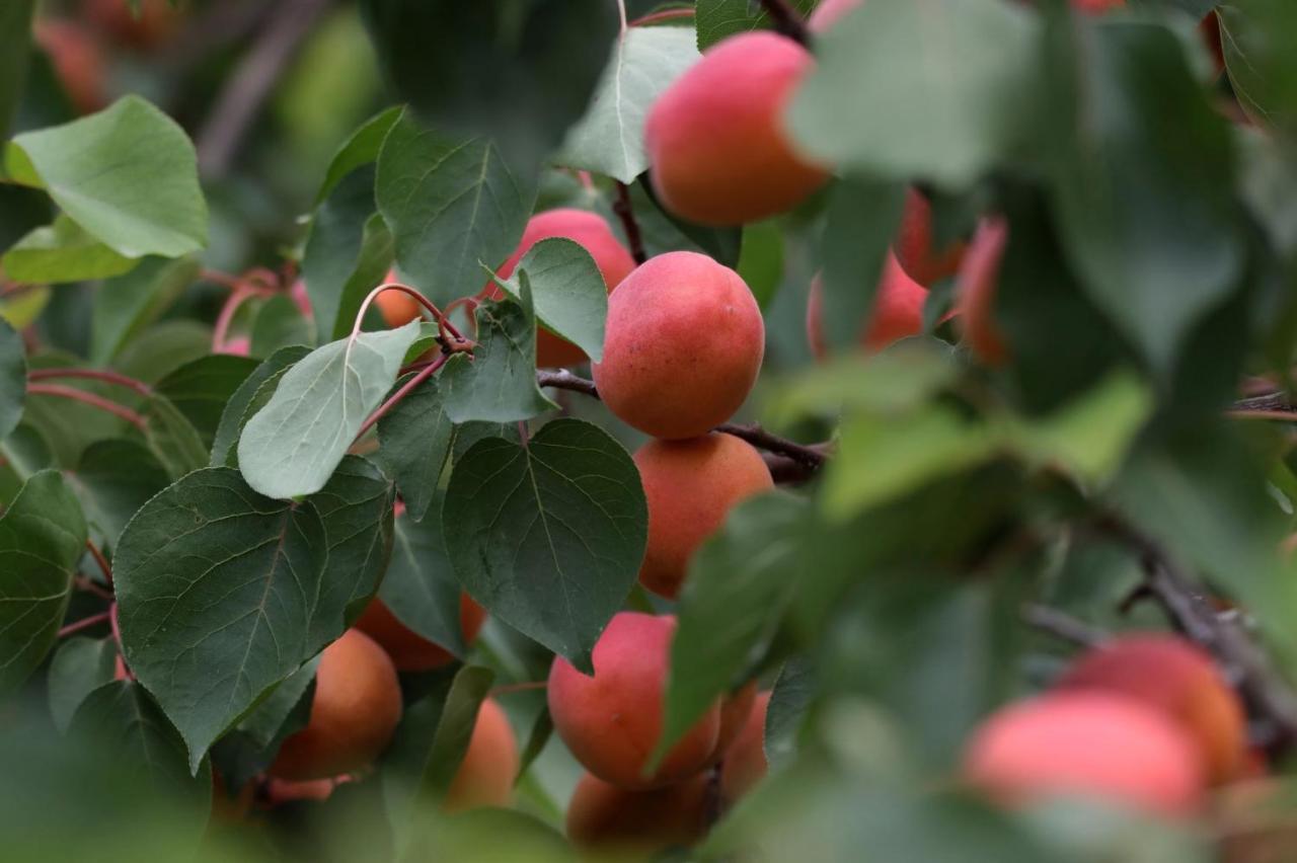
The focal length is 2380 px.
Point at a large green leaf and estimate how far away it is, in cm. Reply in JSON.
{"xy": [547, 533], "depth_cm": 65.3}
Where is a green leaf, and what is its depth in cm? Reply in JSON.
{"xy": [218, 598], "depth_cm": 64.5}
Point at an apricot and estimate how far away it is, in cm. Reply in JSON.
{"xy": [1086, 752], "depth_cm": 41.7}
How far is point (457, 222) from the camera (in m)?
0.71
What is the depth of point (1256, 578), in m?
0.46
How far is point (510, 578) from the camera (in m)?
0.65
